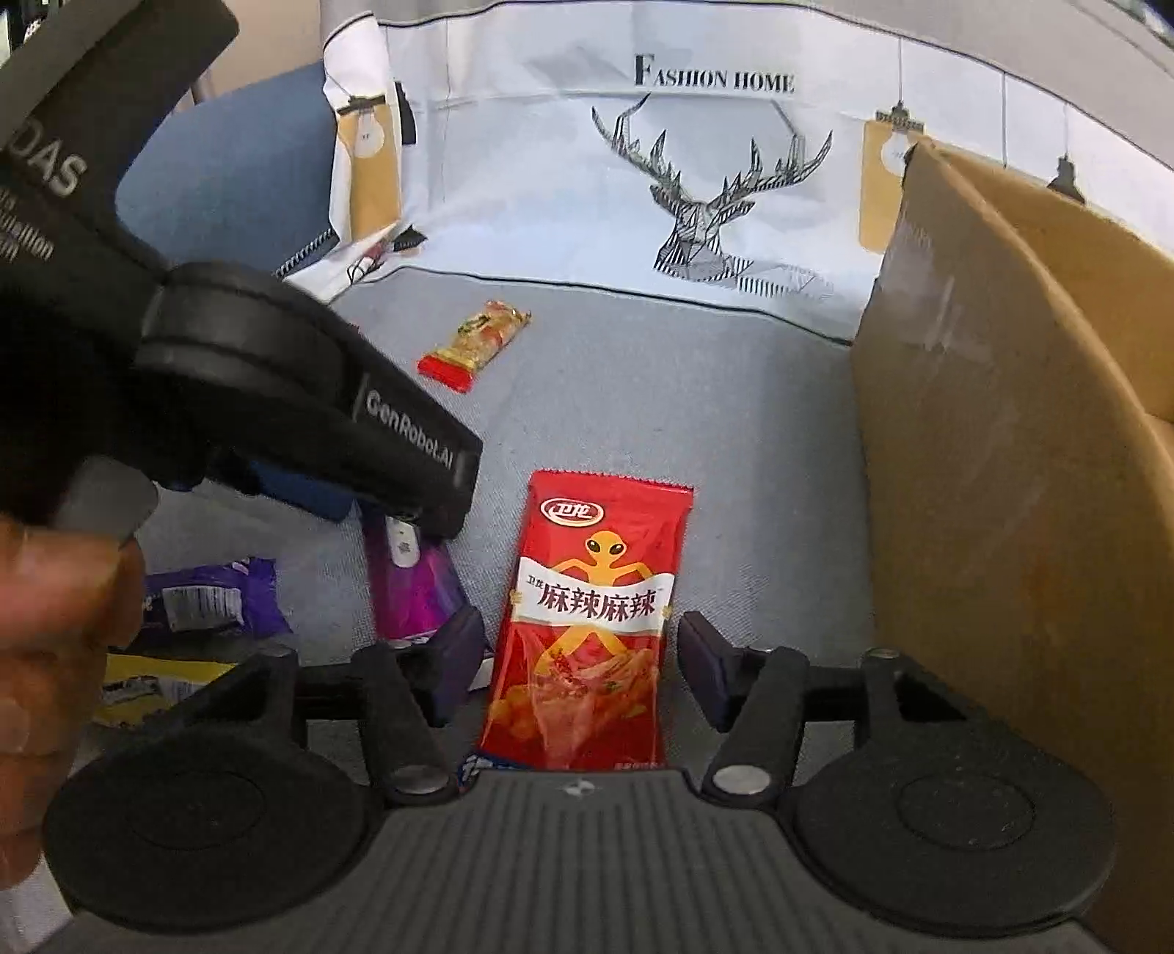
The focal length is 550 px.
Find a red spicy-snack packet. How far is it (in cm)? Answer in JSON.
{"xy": [594, 609], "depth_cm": 15.3}
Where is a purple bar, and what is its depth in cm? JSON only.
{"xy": [213, 599], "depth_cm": 16.3}
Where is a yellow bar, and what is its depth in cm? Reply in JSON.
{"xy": [153, 682], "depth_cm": 13.1}
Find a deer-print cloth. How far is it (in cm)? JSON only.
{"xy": [698, 191], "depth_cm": 37.7}
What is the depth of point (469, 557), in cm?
20.3
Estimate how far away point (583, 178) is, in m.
0.388
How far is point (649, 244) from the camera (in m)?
0.368
